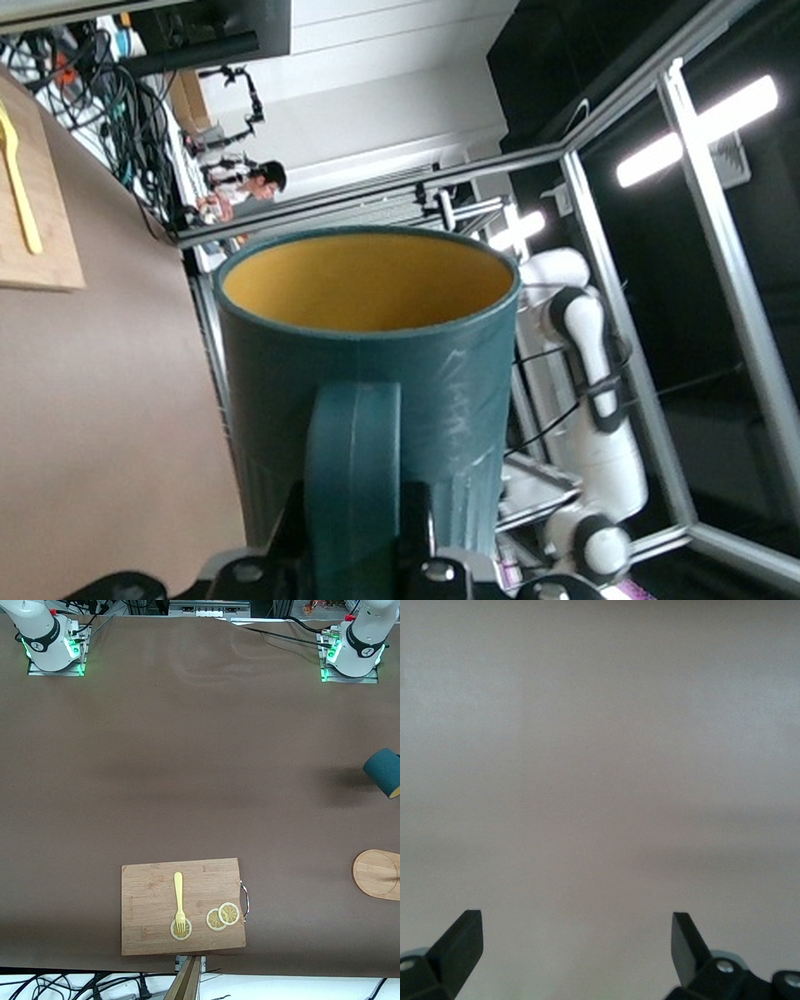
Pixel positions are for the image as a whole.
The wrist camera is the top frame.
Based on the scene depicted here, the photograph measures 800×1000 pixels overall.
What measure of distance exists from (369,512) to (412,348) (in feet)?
0.104

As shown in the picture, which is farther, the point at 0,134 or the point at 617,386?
the point at 617,386

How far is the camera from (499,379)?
0.150 meters

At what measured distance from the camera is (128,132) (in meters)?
1.334

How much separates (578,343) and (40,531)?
2.782 ft

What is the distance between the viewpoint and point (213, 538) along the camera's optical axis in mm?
1301

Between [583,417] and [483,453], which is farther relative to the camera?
[583,417]

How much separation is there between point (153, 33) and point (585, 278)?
37.76 inches

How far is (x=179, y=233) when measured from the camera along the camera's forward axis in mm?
1798

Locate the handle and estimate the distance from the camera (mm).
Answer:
[354,511], 122 mm

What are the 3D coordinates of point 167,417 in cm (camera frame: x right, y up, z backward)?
(-40.4, -20.5, -117.2)

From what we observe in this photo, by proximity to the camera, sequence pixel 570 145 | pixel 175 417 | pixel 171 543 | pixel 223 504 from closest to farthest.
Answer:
pixel 171 543
pixel 175 417
pixel 223 504
pixel 570 145

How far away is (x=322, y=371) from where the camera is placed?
0.443ft

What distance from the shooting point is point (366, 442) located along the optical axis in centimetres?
12.4

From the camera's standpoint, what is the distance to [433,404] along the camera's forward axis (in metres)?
0.138

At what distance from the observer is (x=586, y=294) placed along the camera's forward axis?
45.60 inches

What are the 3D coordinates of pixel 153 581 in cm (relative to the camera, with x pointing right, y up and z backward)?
(-4.2, -4.8, -11.7)

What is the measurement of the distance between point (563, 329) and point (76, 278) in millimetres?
760
